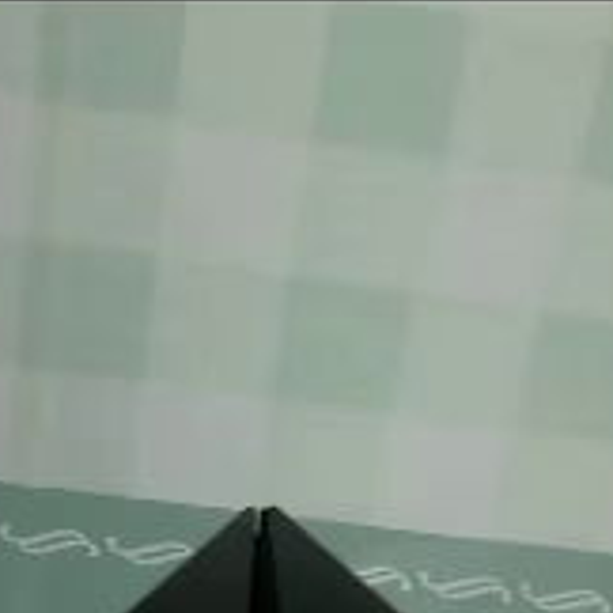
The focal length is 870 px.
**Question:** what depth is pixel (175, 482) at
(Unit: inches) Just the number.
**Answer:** 12.1

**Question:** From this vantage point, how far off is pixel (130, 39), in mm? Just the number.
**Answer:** 272

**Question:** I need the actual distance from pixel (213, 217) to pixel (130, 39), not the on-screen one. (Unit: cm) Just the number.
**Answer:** 6.0

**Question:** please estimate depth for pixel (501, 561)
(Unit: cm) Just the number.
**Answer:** 32.6

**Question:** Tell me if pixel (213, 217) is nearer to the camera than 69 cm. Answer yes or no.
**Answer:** yes

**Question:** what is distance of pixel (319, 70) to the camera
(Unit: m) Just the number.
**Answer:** 0.279

